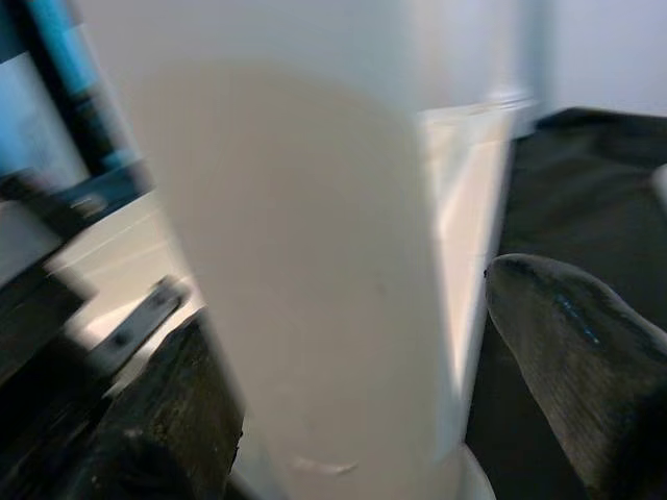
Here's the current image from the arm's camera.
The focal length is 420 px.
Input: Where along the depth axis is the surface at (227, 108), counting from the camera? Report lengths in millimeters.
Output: I'd say 52 millimeters.
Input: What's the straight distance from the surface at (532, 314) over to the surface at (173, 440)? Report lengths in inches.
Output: I'd say 2.5 inches.
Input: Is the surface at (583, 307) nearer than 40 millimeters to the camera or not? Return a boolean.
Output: false
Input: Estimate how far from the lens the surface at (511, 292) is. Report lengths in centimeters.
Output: Roughly 7.7 centimeters from the viewpoint.
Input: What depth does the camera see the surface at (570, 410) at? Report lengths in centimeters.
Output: Close to 6.8 centimeters.
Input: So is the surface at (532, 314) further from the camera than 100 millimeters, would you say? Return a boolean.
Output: false
